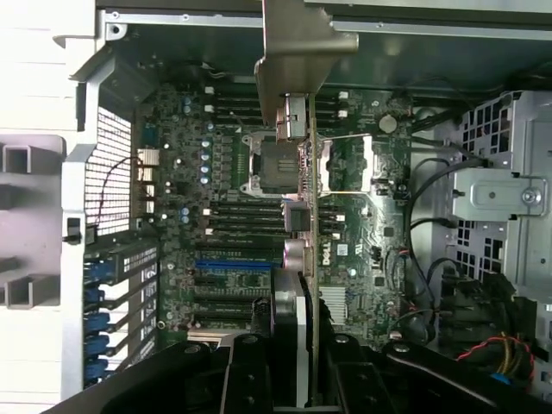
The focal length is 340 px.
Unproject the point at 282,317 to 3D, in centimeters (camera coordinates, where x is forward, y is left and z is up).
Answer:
(11.3, -0.2, -3.6)

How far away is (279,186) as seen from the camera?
38.6 cm

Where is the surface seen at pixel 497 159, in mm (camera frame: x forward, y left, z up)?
(328, -216, 51)

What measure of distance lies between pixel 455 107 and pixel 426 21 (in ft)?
0.621

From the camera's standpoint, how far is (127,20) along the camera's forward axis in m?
0.238

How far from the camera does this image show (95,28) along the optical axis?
237 mm

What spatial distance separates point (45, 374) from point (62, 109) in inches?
12.68

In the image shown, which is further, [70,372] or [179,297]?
[179,297]

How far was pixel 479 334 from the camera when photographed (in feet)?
1.050

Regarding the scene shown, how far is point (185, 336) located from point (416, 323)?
267 mm

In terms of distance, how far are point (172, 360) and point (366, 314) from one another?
1.107 ft

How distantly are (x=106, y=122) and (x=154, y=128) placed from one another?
3.62 inches

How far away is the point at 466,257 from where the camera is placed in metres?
0.378

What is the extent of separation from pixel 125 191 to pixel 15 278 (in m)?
0.201

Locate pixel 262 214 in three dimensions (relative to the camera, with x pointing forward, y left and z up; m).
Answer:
(0.388, 0.014, -0.004)

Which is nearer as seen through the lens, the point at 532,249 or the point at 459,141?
the point at 532,249

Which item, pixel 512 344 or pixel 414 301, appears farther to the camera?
pixel 414 301

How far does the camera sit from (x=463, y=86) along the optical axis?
0.367 meters

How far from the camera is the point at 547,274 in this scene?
0.311 m

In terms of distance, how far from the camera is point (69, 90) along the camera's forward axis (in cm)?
40.4

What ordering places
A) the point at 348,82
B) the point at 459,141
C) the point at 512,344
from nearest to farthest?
the point at 512,344, the point at 348,82, the point at 459,141

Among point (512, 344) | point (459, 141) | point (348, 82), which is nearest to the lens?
point (512, 344)

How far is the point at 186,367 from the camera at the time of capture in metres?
0.092
